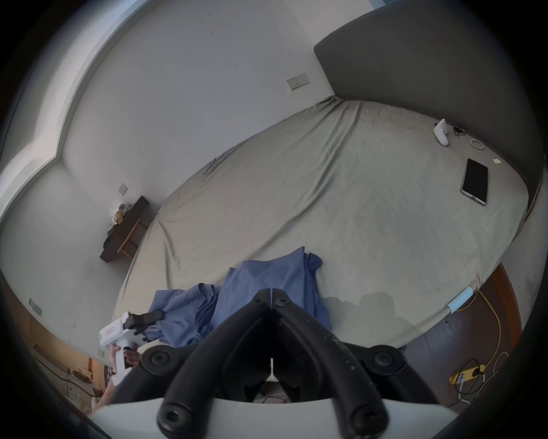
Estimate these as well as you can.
Camera distance of the spot at (163, 175), in inches? Number only.
Answer: 55.6
Depth to the spot at (227, 174), please. In inches, please. Number only.
Answer: 34.7
If you measured straight from the spot at (146, 247) to the spot at (260, 245) with a ruler, what would you get, in inches? Number only.
Answer: 39.3
Depth order question: does the spot at (329, 143) come after the spot at (260, 245) going away from the camera? Answer yes or no.
Answer: yes
